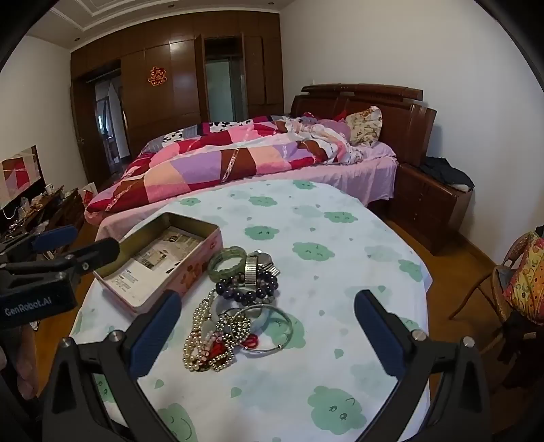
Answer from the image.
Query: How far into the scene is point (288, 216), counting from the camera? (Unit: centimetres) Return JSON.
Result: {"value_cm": 43.9}
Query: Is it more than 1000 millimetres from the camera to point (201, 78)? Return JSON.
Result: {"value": true}
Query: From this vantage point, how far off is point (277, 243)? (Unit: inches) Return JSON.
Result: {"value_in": 14.6}
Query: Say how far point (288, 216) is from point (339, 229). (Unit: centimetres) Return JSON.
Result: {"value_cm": 11.2}
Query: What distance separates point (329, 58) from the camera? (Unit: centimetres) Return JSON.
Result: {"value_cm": 178.9}
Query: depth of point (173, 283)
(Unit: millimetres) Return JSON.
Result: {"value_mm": 258}
